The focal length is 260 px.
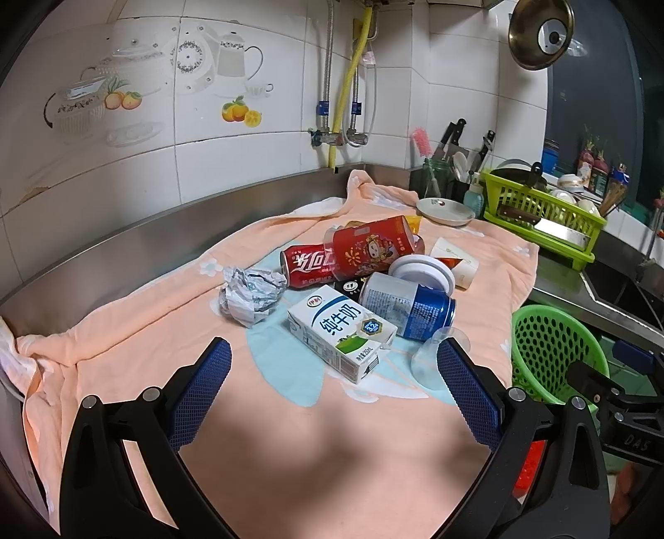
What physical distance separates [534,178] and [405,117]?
449 mm

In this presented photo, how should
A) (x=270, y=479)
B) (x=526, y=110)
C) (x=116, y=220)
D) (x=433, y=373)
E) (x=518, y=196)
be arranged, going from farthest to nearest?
(x=526, y=110), (x=518, y=196), (x=116, y=220), (x=433, y=373), (x=270, y=479)

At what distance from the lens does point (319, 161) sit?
0.667m

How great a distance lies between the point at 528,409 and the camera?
0.053m

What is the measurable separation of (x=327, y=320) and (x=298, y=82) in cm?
54.7

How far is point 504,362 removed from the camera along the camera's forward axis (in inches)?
10.32

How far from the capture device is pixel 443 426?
0.647ft

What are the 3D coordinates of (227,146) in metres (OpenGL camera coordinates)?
(-0.203, 0.231, -0.419)

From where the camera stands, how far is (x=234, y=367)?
250 millimetres

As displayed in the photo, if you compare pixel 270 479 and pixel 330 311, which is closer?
pixel 270 479

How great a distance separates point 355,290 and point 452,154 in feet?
2.652

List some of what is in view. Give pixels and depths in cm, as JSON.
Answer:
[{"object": "red tube", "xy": [373, 246], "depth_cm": 34.1}, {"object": "milk carton", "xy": [342, 331], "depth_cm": 25.7}, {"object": "blue can", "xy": [408, 304], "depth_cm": 27.3}, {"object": "white lid", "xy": [423, 271], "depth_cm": 30.0}, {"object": "peach towel", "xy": [137, 344], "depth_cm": 25.1}, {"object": "cola can", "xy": [307, 265], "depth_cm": 35.3}]

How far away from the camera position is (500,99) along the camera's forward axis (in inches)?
25.26

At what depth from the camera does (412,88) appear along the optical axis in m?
0.641

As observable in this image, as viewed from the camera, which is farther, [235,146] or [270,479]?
[235,146]

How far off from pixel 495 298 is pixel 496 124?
0.746 m

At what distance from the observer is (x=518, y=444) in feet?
0.138

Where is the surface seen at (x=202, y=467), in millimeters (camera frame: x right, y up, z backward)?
(-113, -171, -147)
